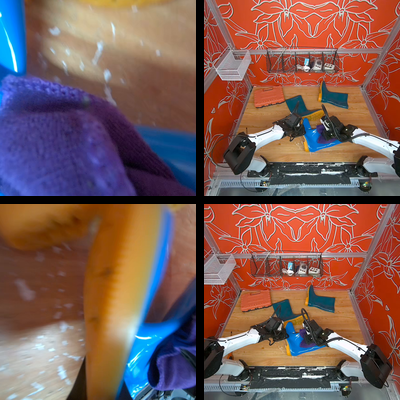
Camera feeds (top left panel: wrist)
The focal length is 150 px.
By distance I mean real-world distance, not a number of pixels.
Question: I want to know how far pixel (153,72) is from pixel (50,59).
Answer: About 10.4 cm, straight-line.

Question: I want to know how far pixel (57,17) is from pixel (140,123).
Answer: About 13.5 cm, straight-line.

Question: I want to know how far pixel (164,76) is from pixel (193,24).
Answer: About 5.0 cm, straight-line.

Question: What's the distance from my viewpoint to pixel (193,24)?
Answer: Looks like 16.5 cm.

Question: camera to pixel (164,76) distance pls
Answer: I'd estimate 16.0 cm.

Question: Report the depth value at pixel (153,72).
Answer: It's about 16.1 cm away.

